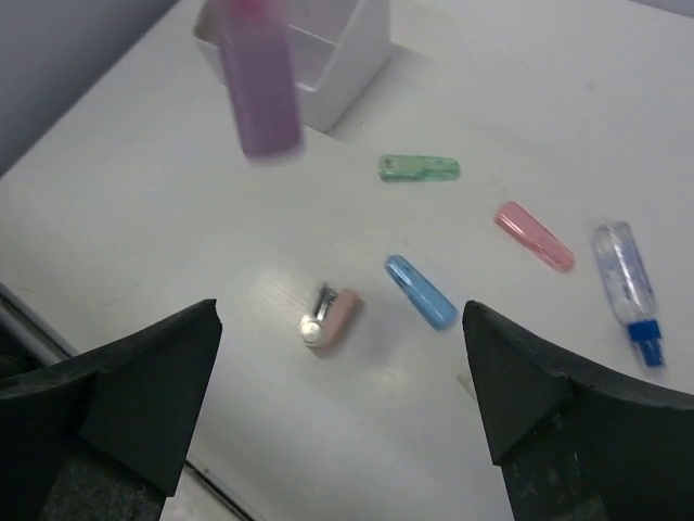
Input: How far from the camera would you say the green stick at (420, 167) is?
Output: 454 mm
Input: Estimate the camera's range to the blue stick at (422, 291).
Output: 399 mm
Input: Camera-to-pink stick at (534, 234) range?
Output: 408 mm
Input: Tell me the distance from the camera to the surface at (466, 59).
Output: 516 mm
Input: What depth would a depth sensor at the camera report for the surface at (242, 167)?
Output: 498 mm
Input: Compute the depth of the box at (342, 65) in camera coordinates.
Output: 444 mm
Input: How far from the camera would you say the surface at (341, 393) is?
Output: 388 mm
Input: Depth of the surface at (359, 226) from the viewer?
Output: 449 mm
